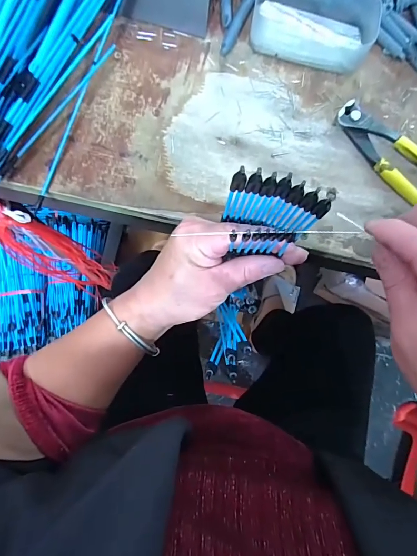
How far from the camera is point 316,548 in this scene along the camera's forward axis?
16.4 cm

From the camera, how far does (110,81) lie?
0.350 metres

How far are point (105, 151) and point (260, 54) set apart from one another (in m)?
0.189

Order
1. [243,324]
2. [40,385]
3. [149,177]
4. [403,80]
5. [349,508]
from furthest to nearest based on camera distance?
1. [243,324]
2. [403,80]
3. [149,177]
4. [40,385]
5. [349,508]

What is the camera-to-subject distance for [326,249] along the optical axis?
0.329m

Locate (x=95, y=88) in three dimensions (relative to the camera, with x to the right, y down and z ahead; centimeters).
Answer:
(-10.8, -18.0, 34.8)

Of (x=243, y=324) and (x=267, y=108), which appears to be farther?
(x=243, y=324)

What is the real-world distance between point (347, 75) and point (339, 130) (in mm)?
64

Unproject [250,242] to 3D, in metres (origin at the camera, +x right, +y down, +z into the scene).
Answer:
(0.029, -0.023, 0.233)

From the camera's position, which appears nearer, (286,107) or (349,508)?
(349,508)

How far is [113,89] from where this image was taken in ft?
1.146

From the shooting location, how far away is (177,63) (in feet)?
1.175

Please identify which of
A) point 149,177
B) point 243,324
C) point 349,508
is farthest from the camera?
point 243,324

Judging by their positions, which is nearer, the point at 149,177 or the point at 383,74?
the point at 149,177

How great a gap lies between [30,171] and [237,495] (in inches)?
12.39

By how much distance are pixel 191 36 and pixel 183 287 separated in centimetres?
28.1

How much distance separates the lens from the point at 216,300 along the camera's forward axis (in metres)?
0.246

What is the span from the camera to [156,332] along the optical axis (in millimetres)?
266

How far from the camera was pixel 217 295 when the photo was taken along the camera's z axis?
0.244 metres

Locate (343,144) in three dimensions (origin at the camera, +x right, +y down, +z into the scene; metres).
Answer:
(0.136, -0.133, 0.351)

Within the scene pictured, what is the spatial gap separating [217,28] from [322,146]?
162 millimetres

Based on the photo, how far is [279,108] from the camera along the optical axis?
0.356 metres

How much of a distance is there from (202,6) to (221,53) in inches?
1.68
